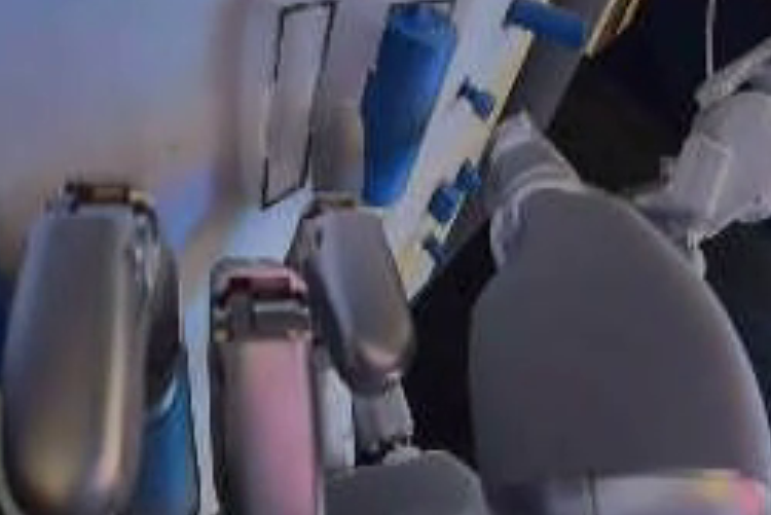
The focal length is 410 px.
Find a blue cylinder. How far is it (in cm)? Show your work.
Position in the image: (408, 97)
Edge pixels: (364, 89), (431, 109)
Size in pixels = √((431 − 364)² + (109 − 89)²) = 70 px
True size ≈ 2.2 cm
Depth = focal length × true size / size in pixels = 410 × 2.2 / 70 = 12.9 cm
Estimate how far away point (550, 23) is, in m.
0.210
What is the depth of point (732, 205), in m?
0.267
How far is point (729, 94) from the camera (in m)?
0.283
